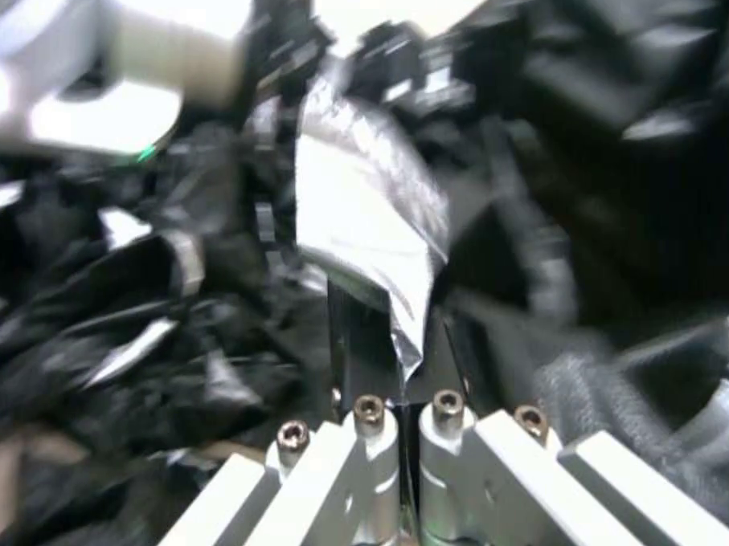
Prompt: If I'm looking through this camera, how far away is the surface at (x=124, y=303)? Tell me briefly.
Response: Depth: 56.7 centimeters.

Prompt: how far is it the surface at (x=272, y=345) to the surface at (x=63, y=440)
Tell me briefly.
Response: Roughly 28.8 centimeters in a straight line.

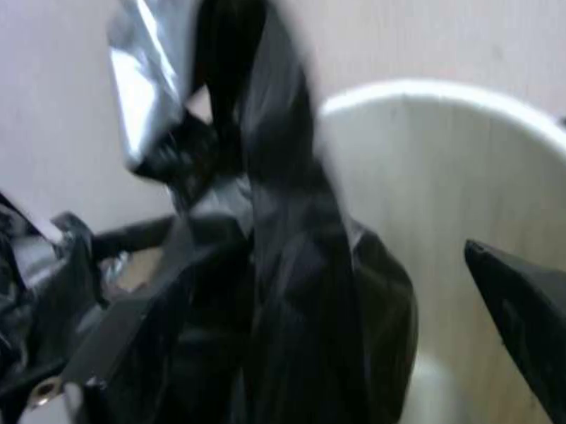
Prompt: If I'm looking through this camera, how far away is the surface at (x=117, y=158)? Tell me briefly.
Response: Depth: 59.1 centimeters.

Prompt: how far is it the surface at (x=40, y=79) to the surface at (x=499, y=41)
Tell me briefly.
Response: Roughly 61.6 centimeters in a straight line.

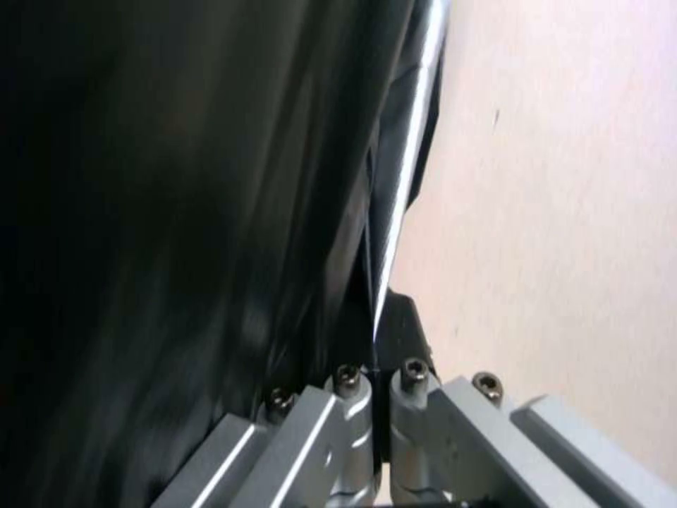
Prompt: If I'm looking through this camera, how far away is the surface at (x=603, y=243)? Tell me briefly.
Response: Depth: 33.2 centimeters.

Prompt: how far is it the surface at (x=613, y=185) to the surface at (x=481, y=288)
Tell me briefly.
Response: Roughly 14.1 centimeters in a straight line.

